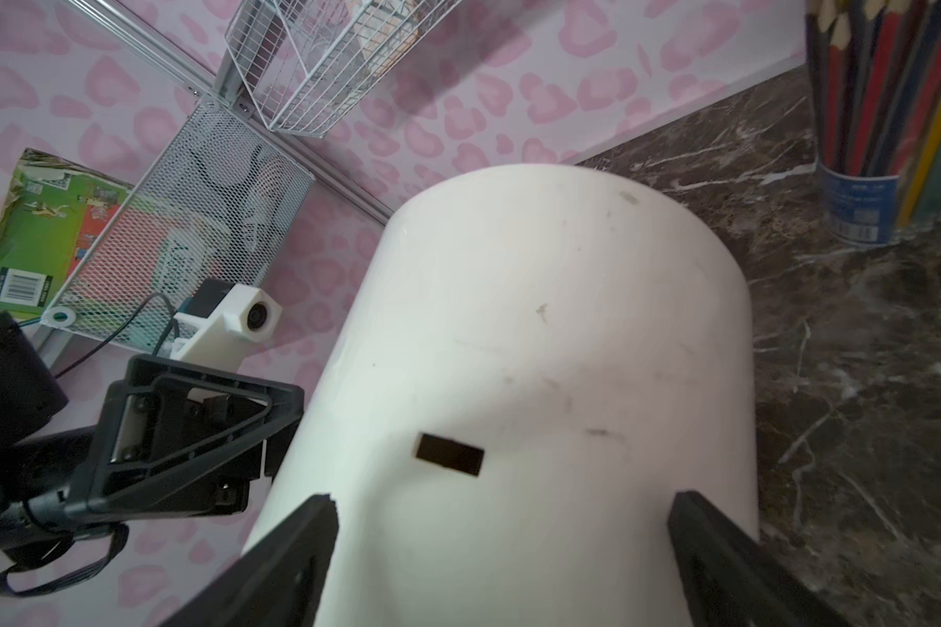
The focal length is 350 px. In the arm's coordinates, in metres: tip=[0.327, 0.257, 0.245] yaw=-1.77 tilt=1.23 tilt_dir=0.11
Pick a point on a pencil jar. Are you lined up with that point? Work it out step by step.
Pencil jar: at (904, 59)
Spot straight below the gripper: (727, 568)
Offset right in the image ≈ 0.165 m
Offset up in the image ≈ 0.161 m
Image right, in the arm's axes = (cos(yaw), sin(yaw)) = (cos(-1.77), sin(-1.77)) = (-0.198, -0.980)
Image up, in the arm's axes = (-sin(yaw), cos(yaw)) = (0.980, -0.198)
Move = offset right · image right + offset up · image up = 0.165 · (-0.198, -0.980) + 0.161 · (0.980, -0.198) = (0.125, -0.194) m
New position = tip + move = (0.327, 0.257) + (0.125, -0.194) = (0.452, 0.063) m
Length of the move = √(0.125² + (-0.194)²) = 0.231 m
Lined up (within 0.02 m)? 0.231 ≥ 0.02, so no
